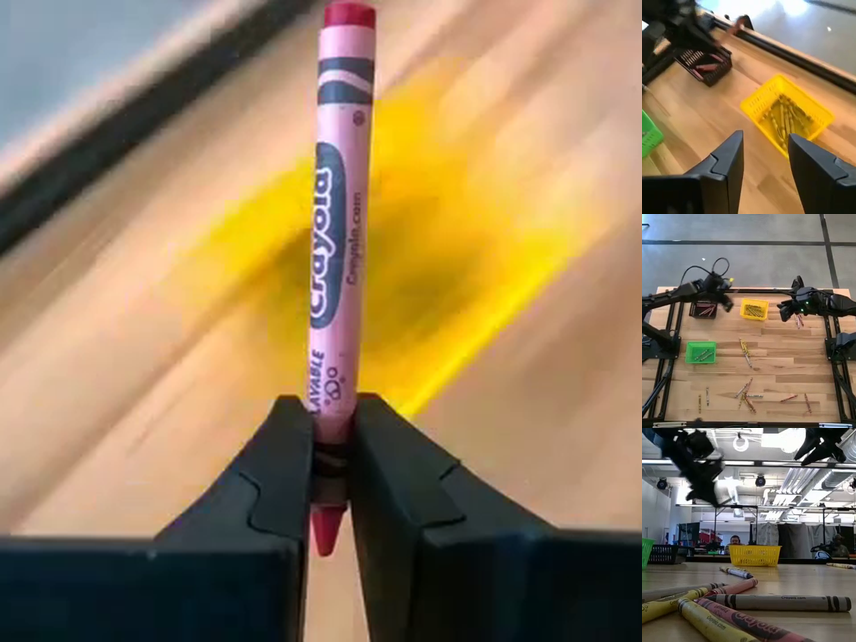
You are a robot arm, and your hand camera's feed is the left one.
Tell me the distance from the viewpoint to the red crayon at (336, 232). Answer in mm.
93mm
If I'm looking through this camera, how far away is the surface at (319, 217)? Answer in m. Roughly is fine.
0.09m
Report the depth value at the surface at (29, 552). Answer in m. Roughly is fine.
0.03m
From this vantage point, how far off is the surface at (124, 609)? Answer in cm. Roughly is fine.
3cm
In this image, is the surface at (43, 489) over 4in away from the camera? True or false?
true
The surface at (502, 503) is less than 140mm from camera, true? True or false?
true
